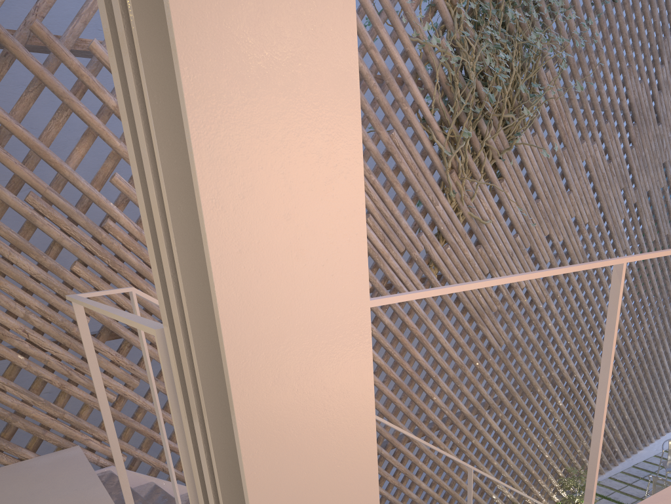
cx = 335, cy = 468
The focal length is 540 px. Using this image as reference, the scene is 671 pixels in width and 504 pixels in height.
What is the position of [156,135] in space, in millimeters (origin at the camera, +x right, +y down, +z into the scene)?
(-145, -270, 437)

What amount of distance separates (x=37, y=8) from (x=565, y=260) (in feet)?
8.94

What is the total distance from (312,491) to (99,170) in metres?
1.54

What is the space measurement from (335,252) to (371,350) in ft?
0.32

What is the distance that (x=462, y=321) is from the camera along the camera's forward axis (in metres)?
2.71

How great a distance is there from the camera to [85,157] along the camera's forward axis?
282 centimetres

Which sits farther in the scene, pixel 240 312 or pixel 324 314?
pixel 324 314

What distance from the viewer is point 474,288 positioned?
699mm

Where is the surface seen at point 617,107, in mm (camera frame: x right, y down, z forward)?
(1590, -2033, 3040)

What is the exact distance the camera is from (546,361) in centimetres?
330

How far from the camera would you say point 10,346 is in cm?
164

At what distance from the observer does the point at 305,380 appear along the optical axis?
1.61 ft

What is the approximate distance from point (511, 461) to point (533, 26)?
7.07ft

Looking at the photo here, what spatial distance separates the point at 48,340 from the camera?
157 cm

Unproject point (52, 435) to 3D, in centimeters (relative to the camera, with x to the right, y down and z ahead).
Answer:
(-86, -10, 165)

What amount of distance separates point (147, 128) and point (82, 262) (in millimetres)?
1361

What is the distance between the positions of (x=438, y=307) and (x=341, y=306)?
2225 millimetres

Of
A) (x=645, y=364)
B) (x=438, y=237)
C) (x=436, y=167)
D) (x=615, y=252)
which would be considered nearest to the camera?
(x=436, y=167)

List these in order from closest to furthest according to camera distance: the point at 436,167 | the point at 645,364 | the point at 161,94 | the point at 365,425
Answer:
the point at 161,94 < the point at 365,425 < the point at 436,167 < the point at 645,364

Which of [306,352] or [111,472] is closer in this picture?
[306,352]

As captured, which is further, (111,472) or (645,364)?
(645,364)

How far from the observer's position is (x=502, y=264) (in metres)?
2.79

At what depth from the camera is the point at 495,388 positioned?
3.04 meters
